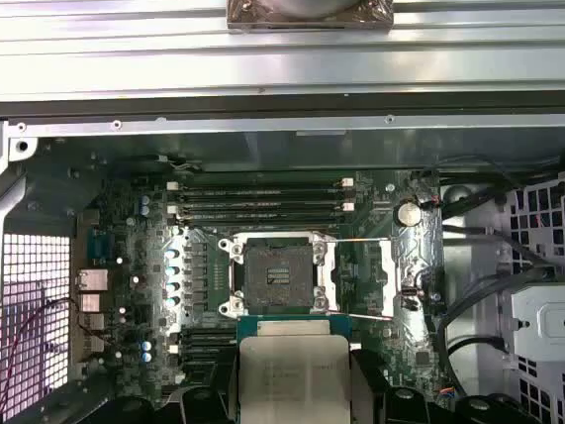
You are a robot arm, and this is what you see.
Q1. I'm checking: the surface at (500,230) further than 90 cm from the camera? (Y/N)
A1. N

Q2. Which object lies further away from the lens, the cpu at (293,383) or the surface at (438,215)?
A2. the surface at (438,215)

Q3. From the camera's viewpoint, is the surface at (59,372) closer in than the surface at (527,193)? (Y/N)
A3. Y

